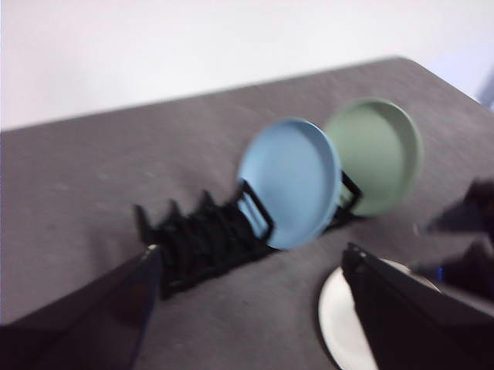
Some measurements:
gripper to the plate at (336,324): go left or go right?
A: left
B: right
B
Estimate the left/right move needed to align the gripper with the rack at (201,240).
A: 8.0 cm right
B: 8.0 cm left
B
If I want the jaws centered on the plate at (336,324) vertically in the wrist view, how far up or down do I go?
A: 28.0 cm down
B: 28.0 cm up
A
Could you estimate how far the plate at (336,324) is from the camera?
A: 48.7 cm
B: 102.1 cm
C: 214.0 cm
A
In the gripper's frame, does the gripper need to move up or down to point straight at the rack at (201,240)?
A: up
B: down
B
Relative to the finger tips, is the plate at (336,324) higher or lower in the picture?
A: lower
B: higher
A
